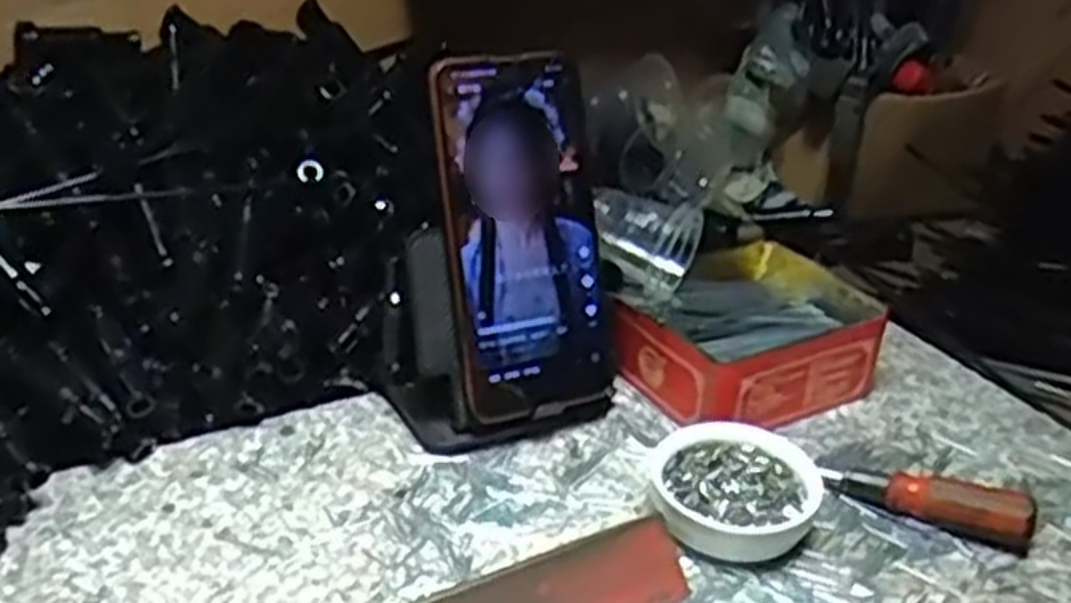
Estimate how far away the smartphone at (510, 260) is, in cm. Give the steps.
Edge pixels: (508, 55), (537, 419)
Actual size across the line of sight ≈ 17.1 cm
Size in pixels = sqrt((537 - 508)^2 + (419 - 55)^2) = 365 px
Focal length ≈ 1090 px
Distance from the camera = focal length * actual size / size in pixels = 1090 * 17.1 / 365 = 51.1 cm
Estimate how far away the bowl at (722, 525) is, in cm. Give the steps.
Edge pixels: (651, 489), (825, 489)
Actual size across the line of sight ≈ 7.6 cm
Size in pixels = 825 - 651 = 174 px
Distance from the camera = focal length * actual size / size in pixels = 1090 * 7.6 / 174 = 47.6 cm
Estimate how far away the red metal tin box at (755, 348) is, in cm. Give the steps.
Edge pixels: (615, 330), (886, 330)
Actual size across the line of sight ≈ 14.5 cm
Size in pixels = 886 - 615 = 271 px
Distance from the camera = focal length * actual size / size in pixels = 1090 * 14.5 / 271 = 58.3 cm
